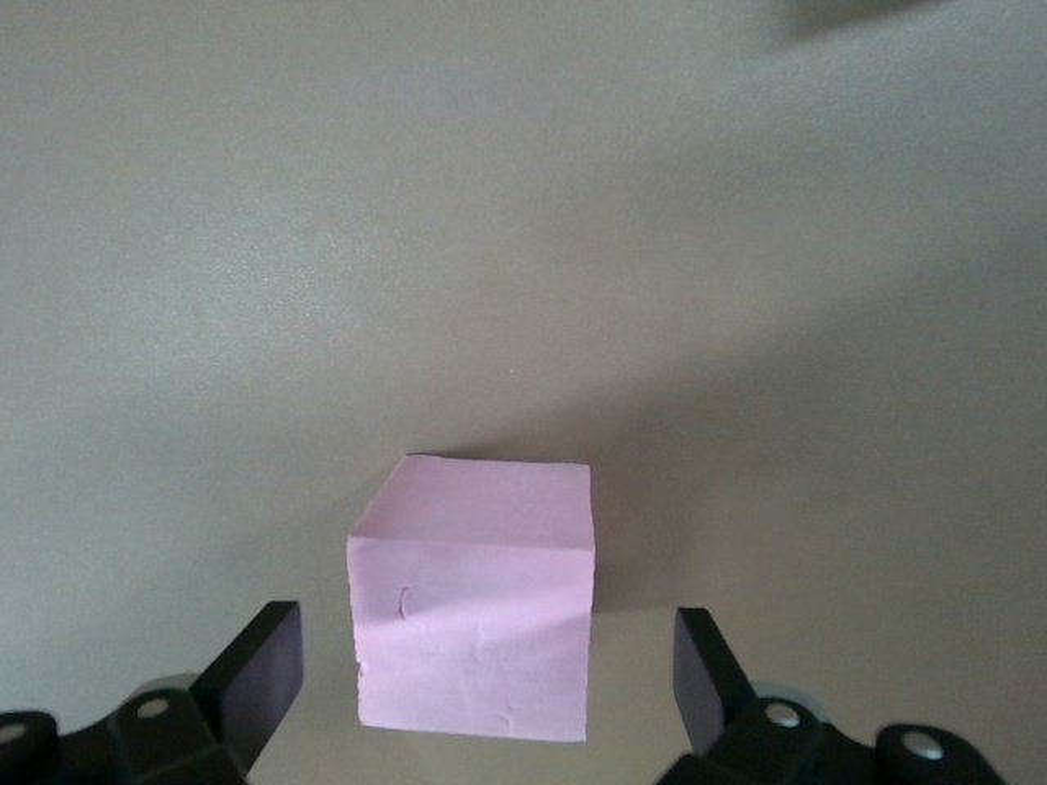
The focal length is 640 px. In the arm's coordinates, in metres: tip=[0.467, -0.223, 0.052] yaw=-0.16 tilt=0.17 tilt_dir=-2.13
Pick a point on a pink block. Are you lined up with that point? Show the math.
Pink block: pixel (471, 597)
Spot straight below the gripper: (488, 639)
Gap right in the image ≈ -0.003 m
Gap up in the image ≈ 0.013 m
Image right, in the arm's axes = (cos(yaw), sin(yaw)) = (cos(-0.16), sin(-0.16)) = (0.987, -0.159)
Image up, in the arm's axes = (-sin(yaw), cos(yaw)) = (0.159, 0.987)
Move = gap right × image right + gap up × image up = -0.003 × (0.987, -0.159) + 0.013 × (0.159, 0.987) = (-0.001, 0.013) m
Goal = tip + move = (0.467, -0.223) + (-0.001, 0.013) = (0.466, -0.210) m
Distance to move = √((-0.001)² + 0.013²) = 0.013 m
Lined up (within 0.02 m)? 0.013 < 0.02, so yes
